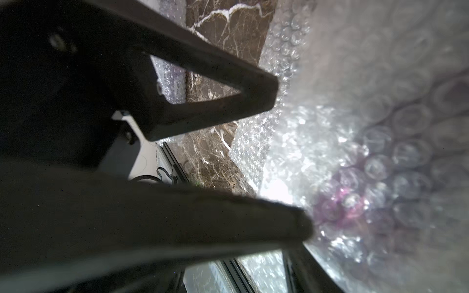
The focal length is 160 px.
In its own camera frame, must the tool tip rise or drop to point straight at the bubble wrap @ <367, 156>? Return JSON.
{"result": "up"}
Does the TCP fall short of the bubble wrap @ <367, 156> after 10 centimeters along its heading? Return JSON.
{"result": false}
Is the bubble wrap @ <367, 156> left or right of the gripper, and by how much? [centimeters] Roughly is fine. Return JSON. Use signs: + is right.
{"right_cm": 9}
